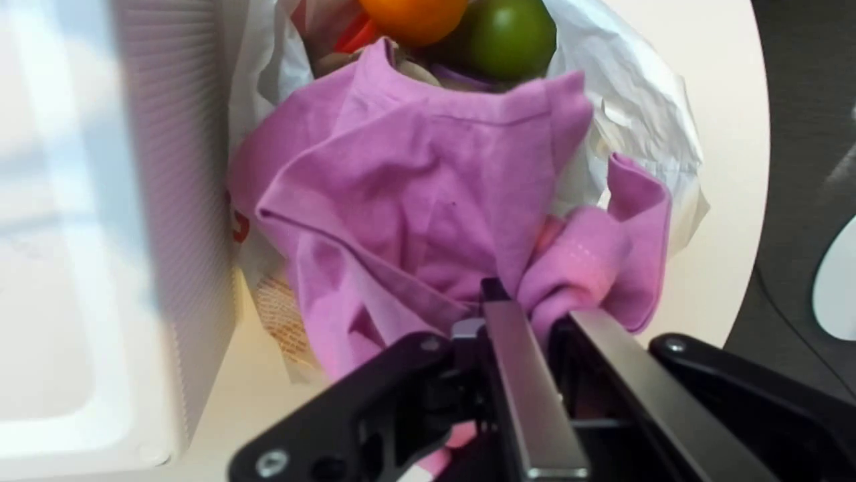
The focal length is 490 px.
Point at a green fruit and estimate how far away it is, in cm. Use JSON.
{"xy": [512, 37], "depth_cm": 32.8}
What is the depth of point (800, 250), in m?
1.499
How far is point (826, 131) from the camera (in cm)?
135.0
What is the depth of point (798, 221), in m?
1.457
